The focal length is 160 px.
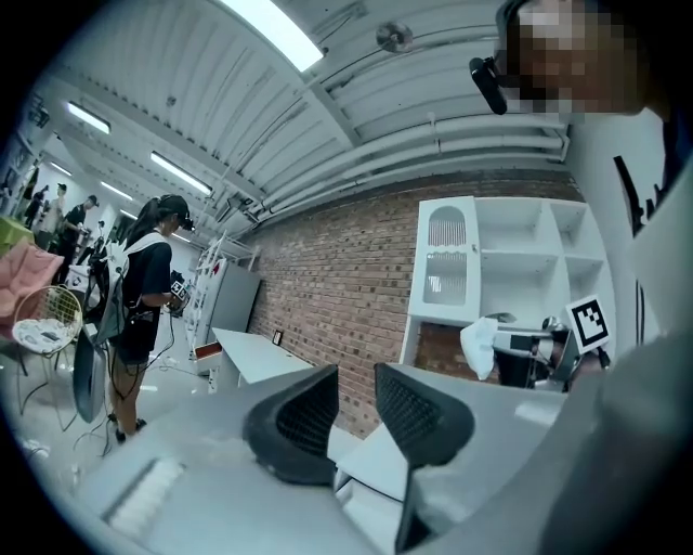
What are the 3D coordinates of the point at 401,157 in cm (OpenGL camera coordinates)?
(41.5, 99.3, -111.5)

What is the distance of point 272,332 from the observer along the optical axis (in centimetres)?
167.5

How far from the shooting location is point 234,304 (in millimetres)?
1785

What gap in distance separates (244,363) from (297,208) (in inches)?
83.97

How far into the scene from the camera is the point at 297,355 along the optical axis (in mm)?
1382

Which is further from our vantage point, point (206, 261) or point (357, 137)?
point (206, 261)

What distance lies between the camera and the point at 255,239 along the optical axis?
2853 mm

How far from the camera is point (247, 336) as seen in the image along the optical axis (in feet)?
4.951

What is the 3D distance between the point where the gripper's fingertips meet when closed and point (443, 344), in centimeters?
94.3

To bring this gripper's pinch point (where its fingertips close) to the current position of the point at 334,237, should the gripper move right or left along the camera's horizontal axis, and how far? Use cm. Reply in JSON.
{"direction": "left", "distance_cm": 16.5}

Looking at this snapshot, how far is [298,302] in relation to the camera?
1585mm

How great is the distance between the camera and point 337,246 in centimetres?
153.7

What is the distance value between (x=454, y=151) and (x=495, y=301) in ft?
3.844

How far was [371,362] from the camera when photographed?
1021 millimetres

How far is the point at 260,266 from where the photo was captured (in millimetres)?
2320

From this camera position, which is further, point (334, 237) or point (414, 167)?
point (334, 237)

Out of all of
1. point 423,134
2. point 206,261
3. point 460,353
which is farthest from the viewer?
point 206,261

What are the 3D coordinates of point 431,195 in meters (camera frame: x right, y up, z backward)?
(0.660, 0.686, -1.161)

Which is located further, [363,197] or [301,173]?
[301,173]

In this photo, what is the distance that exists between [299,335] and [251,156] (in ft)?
7.640

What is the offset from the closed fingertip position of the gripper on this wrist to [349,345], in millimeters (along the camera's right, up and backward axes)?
(-12, -421, -1037)

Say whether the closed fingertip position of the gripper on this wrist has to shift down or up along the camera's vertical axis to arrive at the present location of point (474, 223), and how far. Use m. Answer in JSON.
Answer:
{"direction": "up", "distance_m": 0.318}

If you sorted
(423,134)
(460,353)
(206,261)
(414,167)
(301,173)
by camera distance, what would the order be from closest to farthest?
(460,353), (423,134), (414,167), (301,173), (206,261)

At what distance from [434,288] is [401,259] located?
0.501 meters

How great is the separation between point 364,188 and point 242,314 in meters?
2.115

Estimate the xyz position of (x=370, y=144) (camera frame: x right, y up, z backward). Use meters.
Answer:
(0.169, 1.091, -1.093)

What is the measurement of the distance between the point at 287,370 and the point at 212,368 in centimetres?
76.3
